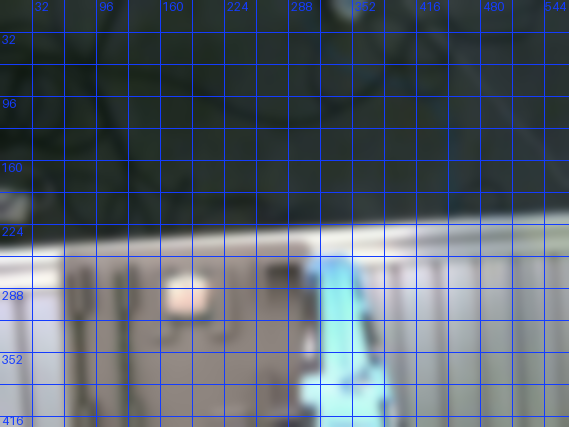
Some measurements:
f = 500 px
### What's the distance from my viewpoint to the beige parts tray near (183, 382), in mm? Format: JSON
{"result_mm": 416}

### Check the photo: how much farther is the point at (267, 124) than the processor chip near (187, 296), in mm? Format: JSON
{"result_mm": 869}

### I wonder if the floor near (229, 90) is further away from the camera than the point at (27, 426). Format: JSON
{"result": true}

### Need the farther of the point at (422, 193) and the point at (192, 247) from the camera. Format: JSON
{"result": "point at (422, 193)"}

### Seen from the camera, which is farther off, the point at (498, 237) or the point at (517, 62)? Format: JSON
{"result": "point at (517, 62)"}

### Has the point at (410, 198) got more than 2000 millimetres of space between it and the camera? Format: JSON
{"result": false}

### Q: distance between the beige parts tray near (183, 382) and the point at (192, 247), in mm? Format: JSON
{"result_mm": 113}

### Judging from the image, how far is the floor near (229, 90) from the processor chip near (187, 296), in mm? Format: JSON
{"result_mm": 944}

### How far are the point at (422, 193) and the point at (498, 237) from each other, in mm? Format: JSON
{"result_mm": 870}

